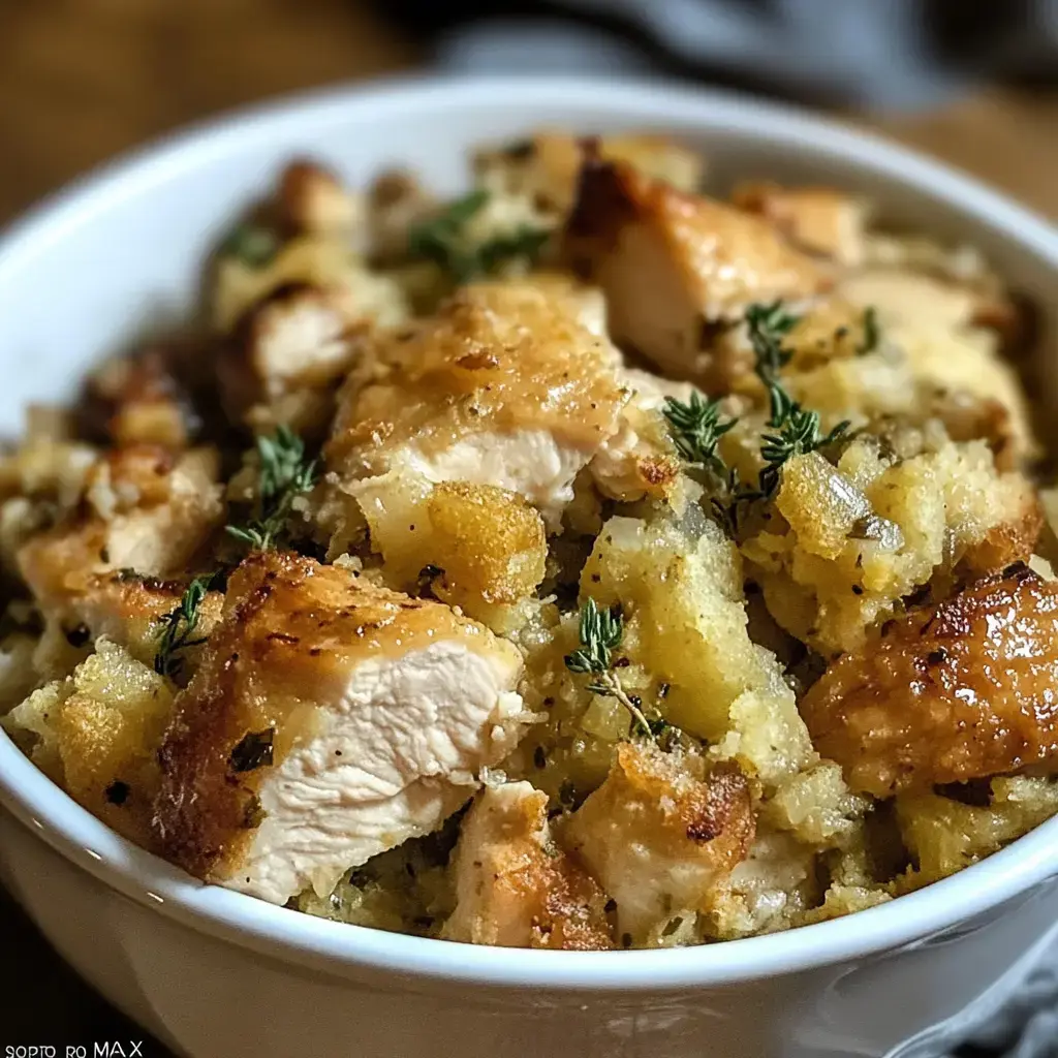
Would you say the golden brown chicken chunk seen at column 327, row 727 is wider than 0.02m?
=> yes
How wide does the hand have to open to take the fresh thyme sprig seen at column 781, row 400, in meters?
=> approximately 0.013m
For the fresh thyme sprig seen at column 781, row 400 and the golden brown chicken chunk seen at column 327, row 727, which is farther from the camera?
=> the fresh thyme sprig
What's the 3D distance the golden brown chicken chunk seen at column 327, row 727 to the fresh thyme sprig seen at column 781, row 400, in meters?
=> approximately 0.097m
